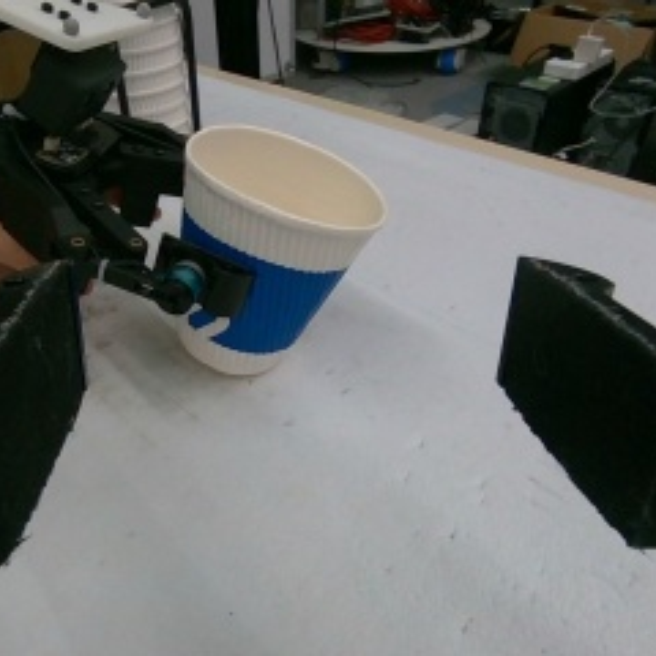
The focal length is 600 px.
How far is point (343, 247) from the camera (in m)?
0.23
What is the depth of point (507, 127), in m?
1.64
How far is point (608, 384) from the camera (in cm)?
8.3
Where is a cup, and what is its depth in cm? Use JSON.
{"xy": [280, 220], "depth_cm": 21.9}
